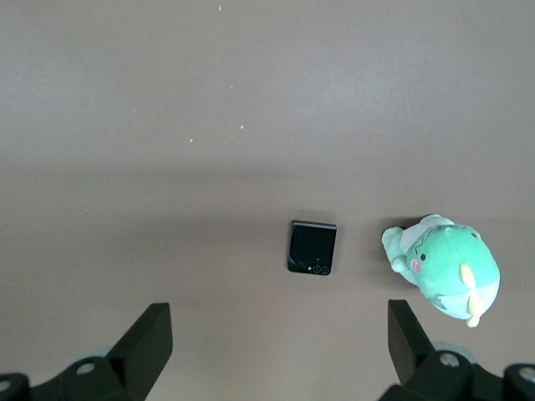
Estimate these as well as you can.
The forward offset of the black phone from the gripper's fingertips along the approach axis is 16 in.
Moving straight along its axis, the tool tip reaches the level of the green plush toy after 10 in.
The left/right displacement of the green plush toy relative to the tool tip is 7 in to the right.
